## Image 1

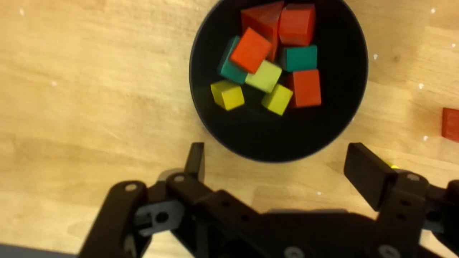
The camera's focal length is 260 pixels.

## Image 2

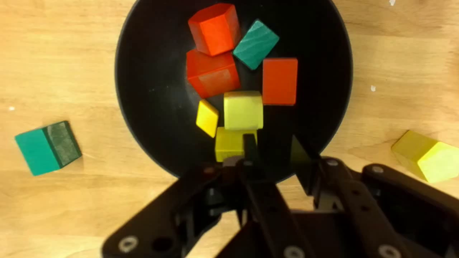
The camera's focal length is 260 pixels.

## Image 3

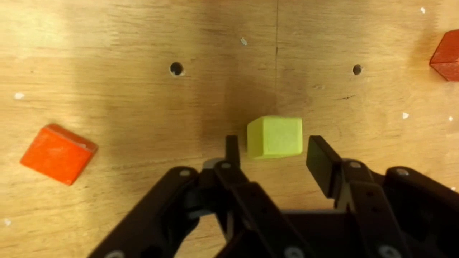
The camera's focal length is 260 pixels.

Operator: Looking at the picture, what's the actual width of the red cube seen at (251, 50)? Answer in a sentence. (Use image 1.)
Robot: From the image, the width of the red cube seen at (251, 50) is estimated at 2.9 cm.
